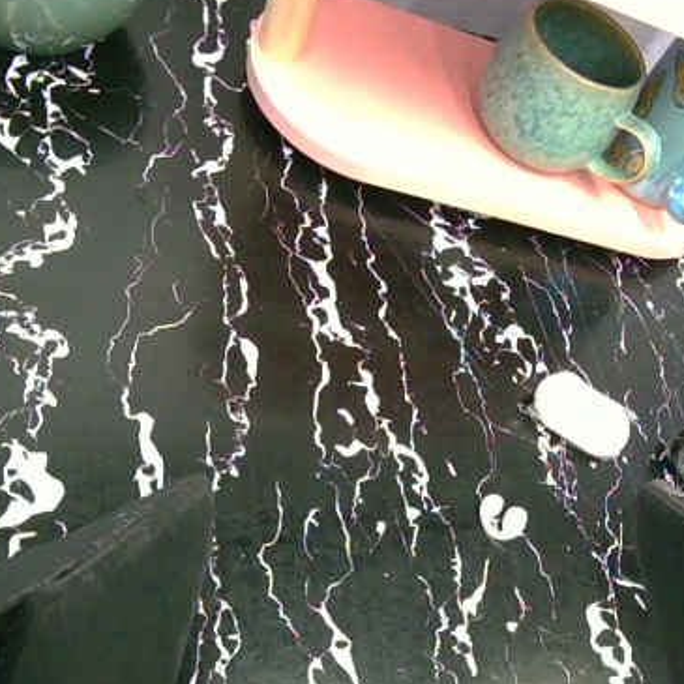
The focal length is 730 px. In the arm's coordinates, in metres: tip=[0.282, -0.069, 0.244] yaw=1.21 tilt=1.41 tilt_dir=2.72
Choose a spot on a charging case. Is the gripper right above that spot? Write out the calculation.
Charging case: pixel (583, 411)
Going straight down, the gripper lands at: (238, 677)
Gap right in the image ≈ 0.190 m
Gap up in the image ≈ 0.172 m
Image right, in the arm's axes = (cos(yaw), sin(yaw)) = (cos(1.21), sin(1.21)) = (0.353, 0.936)
Image up, in the arm's axes = (-sin(yaw), cos(yaw)) = (-0.936, 0.353)
Move = gap right × image right + gap up × image up = 0.190 × (0.353, 0.936) + 0.172 × (-0.936, 0.353) = (-0.094, 0.239) m
Target = tip + move = (0.282, -0.069) + (-0.094, 0.239) = (0.188, 0.170) m
Length of the move = √((-0.094)² + 0.239²) = 0.257 m
Lined up (within 0.02 m)? 0.257 ≥ 0.02, so no
